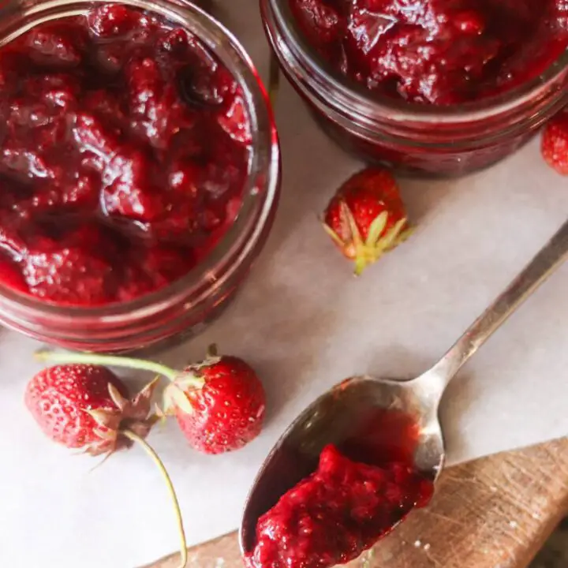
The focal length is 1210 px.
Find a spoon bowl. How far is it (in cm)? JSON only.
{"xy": [352, 436], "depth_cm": 30.8}
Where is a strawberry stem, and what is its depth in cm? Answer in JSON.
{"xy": [108, 361], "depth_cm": 29.9}
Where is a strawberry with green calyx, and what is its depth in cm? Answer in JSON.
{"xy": [200, 397], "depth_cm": 29.8}
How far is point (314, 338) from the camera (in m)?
0.312
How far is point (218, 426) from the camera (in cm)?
29.8
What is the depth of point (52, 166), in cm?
26.3
